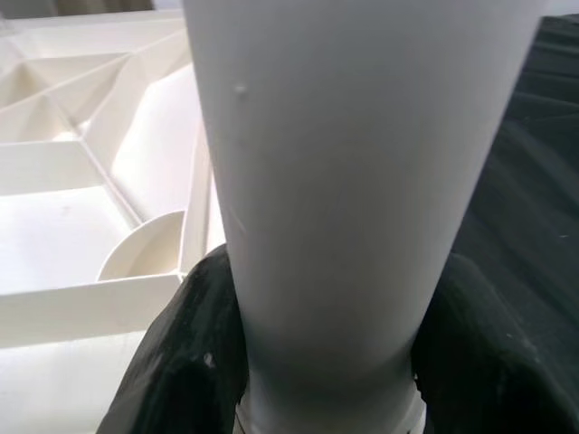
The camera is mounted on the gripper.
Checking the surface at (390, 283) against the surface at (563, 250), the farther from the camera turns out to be the surface at (563, 250).
